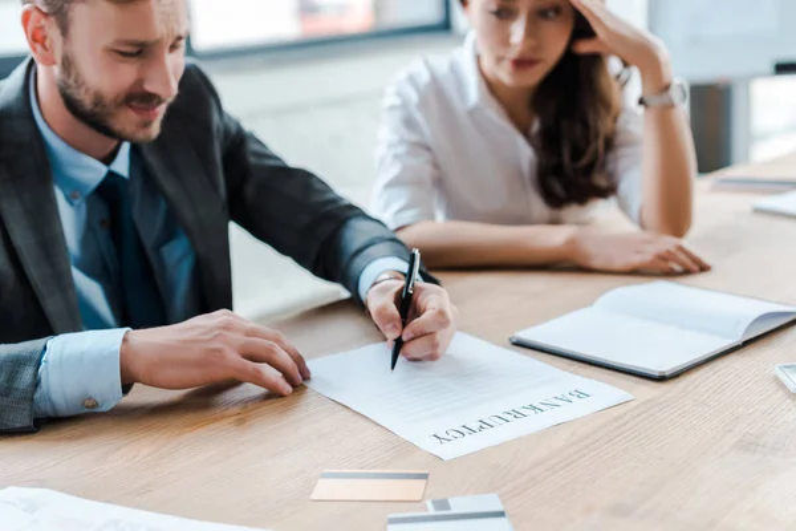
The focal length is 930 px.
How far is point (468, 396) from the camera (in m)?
1.024
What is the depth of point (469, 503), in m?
0.780
